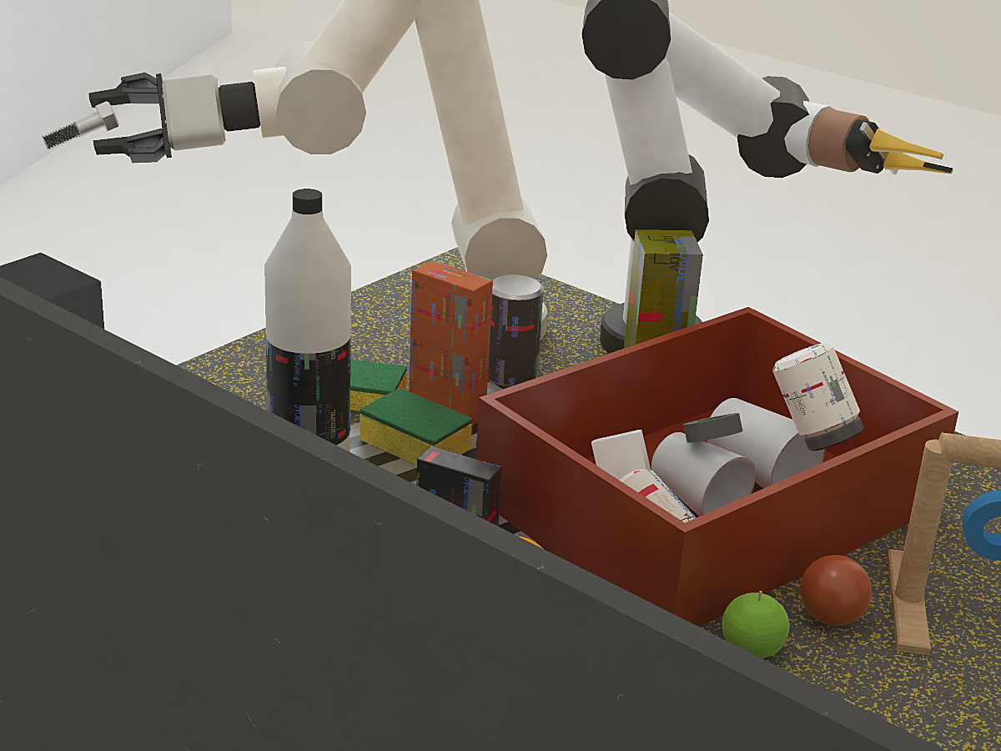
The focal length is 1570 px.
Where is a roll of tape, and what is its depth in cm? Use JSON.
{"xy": [712, 427], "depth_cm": 160.1}
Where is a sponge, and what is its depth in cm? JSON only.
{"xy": [413, 425], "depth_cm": 171.4}
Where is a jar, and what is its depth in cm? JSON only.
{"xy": [818, 396], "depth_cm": 159.4}
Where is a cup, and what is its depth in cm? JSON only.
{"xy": [698, 471], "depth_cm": 161.0}
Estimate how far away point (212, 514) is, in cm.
118.2
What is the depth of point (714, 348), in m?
1.81
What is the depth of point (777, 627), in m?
1.42
